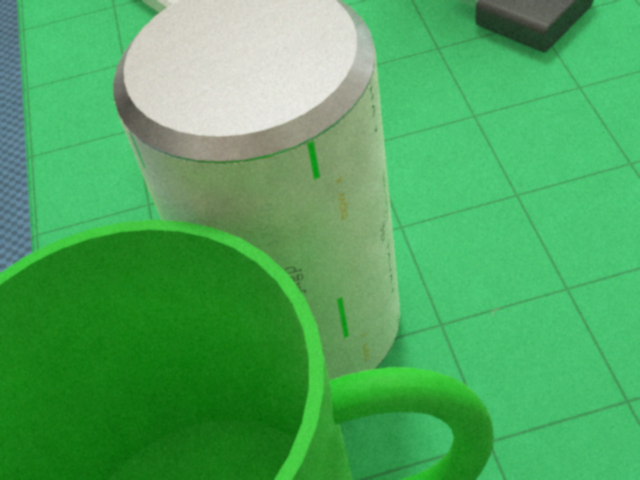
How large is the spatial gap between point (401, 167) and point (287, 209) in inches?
5.68

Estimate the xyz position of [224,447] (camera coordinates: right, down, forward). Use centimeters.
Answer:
(-3.0, 6.6, 28.6)

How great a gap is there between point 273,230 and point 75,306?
55 millimetres

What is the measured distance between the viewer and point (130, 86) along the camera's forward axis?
21.8 cm

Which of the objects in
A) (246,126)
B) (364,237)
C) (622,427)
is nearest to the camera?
(246,126)

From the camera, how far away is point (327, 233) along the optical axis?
232 mm

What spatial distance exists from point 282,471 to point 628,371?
0.158m

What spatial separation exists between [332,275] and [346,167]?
0.122 feet

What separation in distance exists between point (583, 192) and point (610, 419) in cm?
9.3

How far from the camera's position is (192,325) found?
24.8 cm

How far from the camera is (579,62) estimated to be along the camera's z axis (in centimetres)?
38.1

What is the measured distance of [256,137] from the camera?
0.204m

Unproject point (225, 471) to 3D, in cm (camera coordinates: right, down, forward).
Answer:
(-2.9, 7.2, 28.1)

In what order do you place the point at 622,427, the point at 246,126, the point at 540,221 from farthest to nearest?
the point at 540,221 → the point at 622,427 → the point at 246,126

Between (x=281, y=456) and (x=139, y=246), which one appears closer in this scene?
(x=139, y=246)

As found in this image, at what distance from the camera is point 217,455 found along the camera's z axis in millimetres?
285

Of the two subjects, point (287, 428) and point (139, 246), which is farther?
point (287, 428)

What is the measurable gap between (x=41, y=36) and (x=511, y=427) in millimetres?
296

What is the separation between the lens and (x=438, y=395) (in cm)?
19.8

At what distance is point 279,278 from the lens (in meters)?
0.201

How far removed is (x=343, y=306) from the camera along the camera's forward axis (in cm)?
25.9

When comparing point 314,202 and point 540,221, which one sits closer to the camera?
point 314,202

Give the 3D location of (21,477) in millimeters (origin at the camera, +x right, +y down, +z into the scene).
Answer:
(-79, 63, 238)
